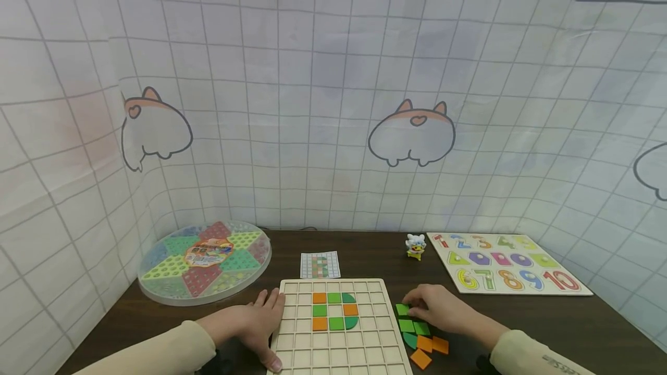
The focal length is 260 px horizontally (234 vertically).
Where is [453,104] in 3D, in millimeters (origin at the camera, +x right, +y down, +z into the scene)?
(268, -208, 582)

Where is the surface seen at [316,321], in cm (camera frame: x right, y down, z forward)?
(-3.4, 27.3, 47.6)

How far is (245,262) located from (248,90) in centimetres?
42.6

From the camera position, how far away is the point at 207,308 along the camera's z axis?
19.98 inches

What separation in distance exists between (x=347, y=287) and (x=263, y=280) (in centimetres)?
18.2

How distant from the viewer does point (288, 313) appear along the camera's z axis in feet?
1.610

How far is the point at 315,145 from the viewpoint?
634mm

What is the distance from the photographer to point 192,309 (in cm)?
50.5

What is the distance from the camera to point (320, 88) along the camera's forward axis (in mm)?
563

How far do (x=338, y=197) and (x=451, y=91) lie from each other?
38.9 cm

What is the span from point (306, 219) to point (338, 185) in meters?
0.159

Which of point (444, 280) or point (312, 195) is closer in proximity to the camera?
point (444, 280)

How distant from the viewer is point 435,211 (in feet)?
2.431

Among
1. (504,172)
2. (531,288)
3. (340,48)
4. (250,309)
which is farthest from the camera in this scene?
(504,172)

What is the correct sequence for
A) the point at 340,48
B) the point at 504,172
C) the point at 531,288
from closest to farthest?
the point at 340,48 → the point at 531,288 → the point at 504,172

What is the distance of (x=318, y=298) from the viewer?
1.720 ft

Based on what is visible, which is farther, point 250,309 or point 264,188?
point 264,188

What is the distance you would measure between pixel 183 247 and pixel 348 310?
435mm

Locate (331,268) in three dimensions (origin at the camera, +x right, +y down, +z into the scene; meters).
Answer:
(-0.008, 0.211, 0.608)

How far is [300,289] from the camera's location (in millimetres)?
543

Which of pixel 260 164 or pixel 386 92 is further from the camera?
pixel 260 164

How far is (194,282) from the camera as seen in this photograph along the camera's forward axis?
0.546 m

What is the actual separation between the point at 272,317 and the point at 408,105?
53.9 cm
